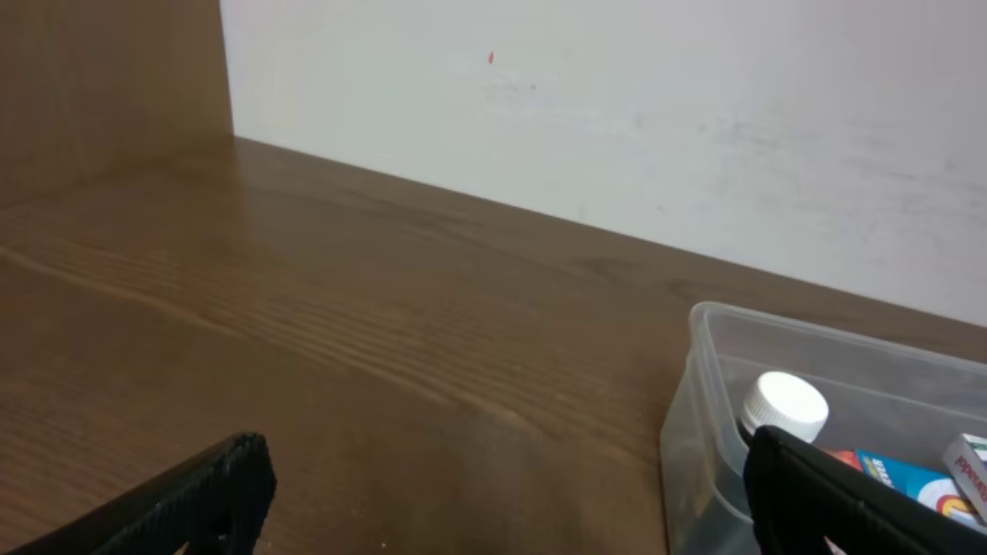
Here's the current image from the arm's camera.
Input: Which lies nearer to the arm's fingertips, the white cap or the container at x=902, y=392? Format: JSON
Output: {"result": "white cap"}
